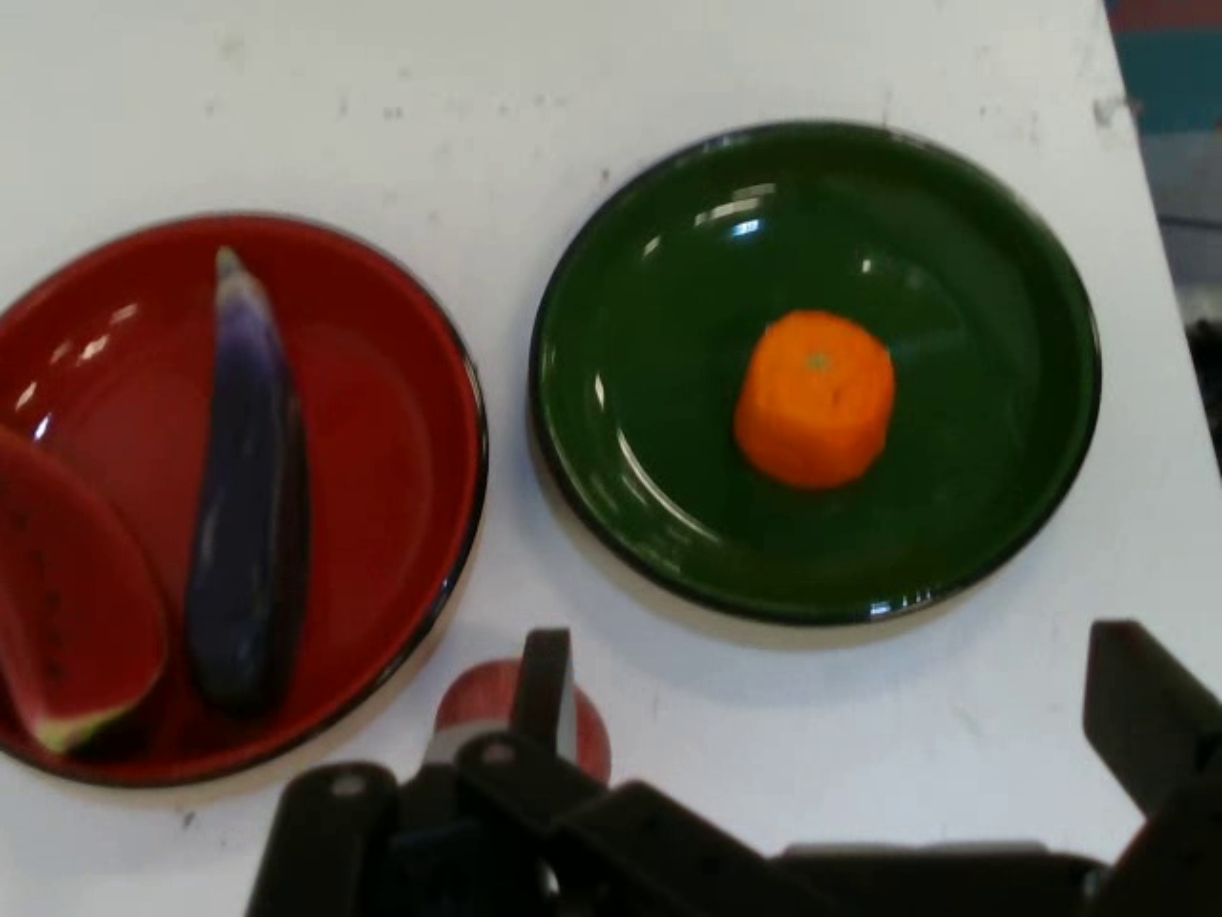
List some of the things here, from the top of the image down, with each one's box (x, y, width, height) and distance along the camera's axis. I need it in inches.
green plate: [531, 122, 571, 503], 20.2 in
red plate: [0, 216, 487, 569], 20.8 in
purple eggplant: [185, 248, 126, 466], 17.5 in
watermelon slice: [0, 428, 168, 327], 17.1 in
red apple: [435, 659, 176, 124], 15.9 in

